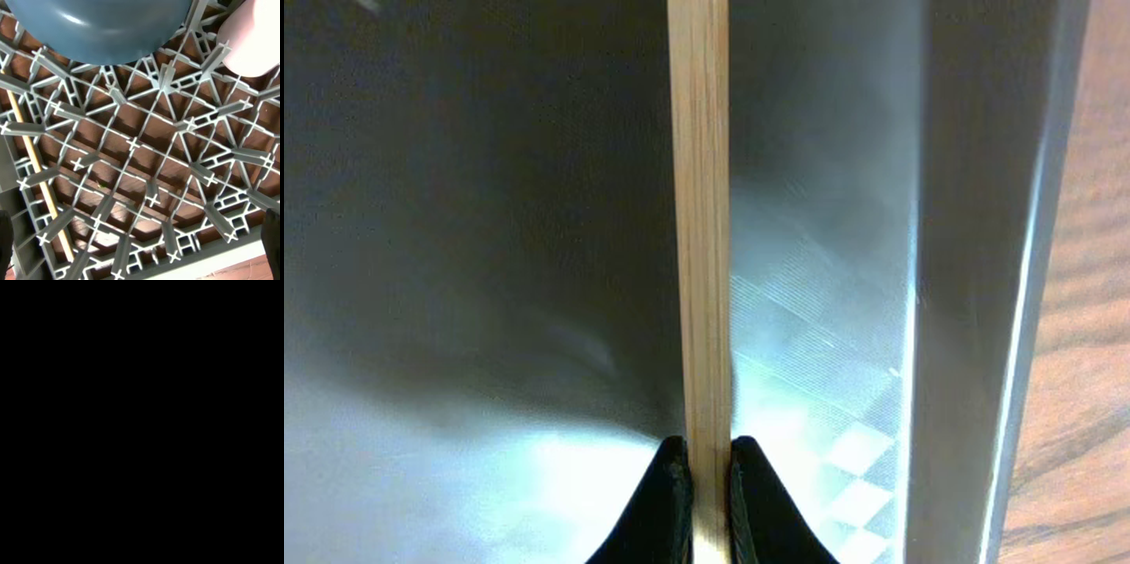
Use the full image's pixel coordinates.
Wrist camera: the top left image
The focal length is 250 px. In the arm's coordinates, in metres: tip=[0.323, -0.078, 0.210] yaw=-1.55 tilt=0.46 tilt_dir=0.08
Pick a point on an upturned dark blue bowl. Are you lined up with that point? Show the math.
Upturned dark blue bowl: pixel (98, 27)
Where the gripper would land: (145, 172)
Error right in the picture ~ -0.039 m
Error up in the picture ~ 0.137 m
Picture right, in the arm's axes = (cos(yaw), sin(yaw)) = (cos(-1.55), sin(-1.55)) = (0.021, -1.000)
Picture up, in the arm's axes = (-sin(yaw), cos(yaw)) = (1.000, 0.021)
Move = error right * picture right + error up * picture up = -0.039 * (0.021, -1.000) + 0.137 * (1.000, 0.021) = (0.136, 0.042) m
Target = tip + move = (0.323, -0.078) + (0.136, 0.042) = (0.459, -0.036) m
Length of the move = sqrt(0.136**2 + 0.042**2) = 0.142 m
Lined up (within 0.02 m)? 0.142 >= 0.02, so no
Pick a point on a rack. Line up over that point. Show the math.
Rack: pixel (127, 148)
Where the gripper would land: (145, 172)
Error right in the picture ~ -0.022 m
Error up in the picture ~ 0.030 m
Picture right, in the arm's axes = (cos(yaw), sin(yaw)) = (cos(-1.55), sin(-1.55)) = (0.021, -1.000)
Picture up, in the arm's axes = (-sin(yaw), cos(yaw)) = (1.000, 0.021)
Move = error right * picture right + error up * picture up = -0.022 * (0.021, -1.000) + 0.030 * (1.000, 0.021) = (0.030, 0.023) m
Target = tip + move = (0.323, -0.078) + (0.030, 0.023) = (0.353, -0.055) m
Length of the move = sqrt(0.030**2 + 0.023**2) = 0.038 m
Lined up already (within 0.02 m)? 0.038 >= 0.02, so no
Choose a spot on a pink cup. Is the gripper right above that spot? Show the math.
Pink cup: pixel (270, 32)
Where the gripper would land: (145, 172)
Error right in the picture ~ 0.106 m
Error up in the picture ~ 0.128 m
Picture right, in the arm's axes = (cos(yaw), sin(yaw)) = (cos(-1.55), sin(-1.55)) = (0.021, -1.000)
Picture up, in the arm's axes = (-sin(yaw), cos(yaw)) = (1.000, 0.021)
Move = error right * picture right + error up * picture up = 0.106 * (0.021, -1.000) + 0.128 * (1.000, 0.021) = (0.130, -0.103) m
Target = tip + move = (0.323, -0.078) + (0.130, -0.103) = (0.453, -0.181) m
Length of the move = sqrt(0.130**2 + (-0.103)**2) = 0.166 m
Lined up (within 0.02 m)? 0.166 >= 0.02, so no
